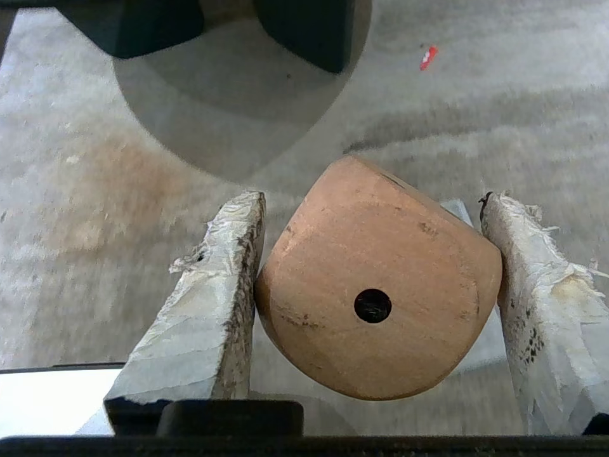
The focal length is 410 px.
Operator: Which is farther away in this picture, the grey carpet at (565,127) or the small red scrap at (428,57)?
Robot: the small red scrap
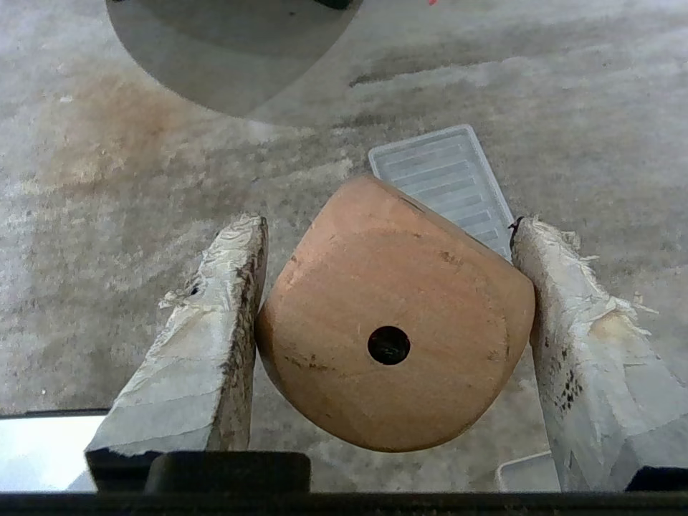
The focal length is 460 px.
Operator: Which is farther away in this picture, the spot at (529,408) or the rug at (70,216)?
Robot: the rug at (70,216)
